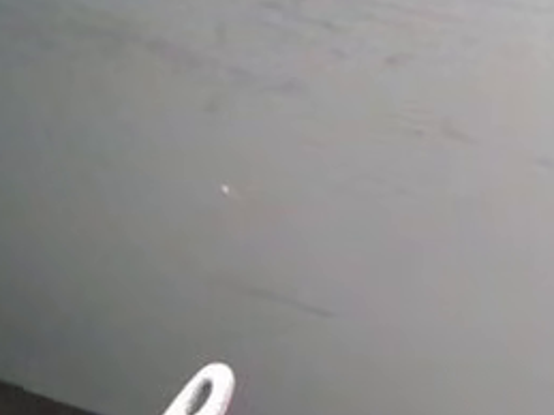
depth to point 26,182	0.864 m
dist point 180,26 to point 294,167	0.148 m
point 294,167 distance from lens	0.740 m
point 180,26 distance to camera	0.751 m
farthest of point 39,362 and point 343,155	point 39,362
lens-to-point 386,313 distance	0.741 m
